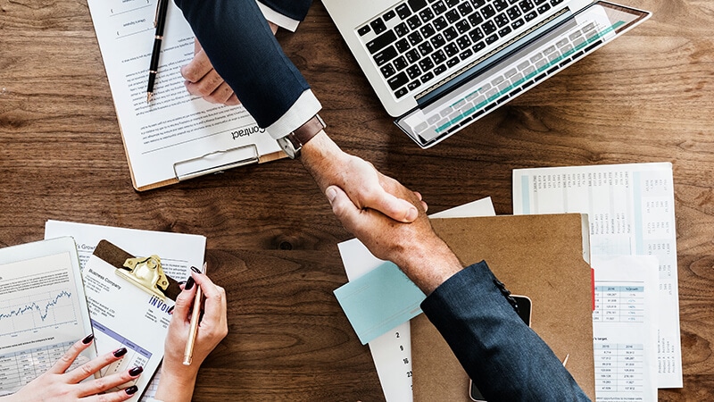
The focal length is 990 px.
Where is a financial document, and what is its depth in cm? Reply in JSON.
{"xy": [618, 229], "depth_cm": 132.0}
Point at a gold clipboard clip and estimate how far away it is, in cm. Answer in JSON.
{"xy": [145, 274], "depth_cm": 132.0}
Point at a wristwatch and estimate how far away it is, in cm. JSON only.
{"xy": [301, 137], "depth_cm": 118.6}
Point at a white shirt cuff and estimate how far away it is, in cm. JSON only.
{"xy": [295, 115], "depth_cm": 116.1}
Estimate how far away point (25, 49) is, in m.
1.32
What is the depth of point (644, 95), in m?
1.31
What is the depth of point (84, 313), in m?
1.33
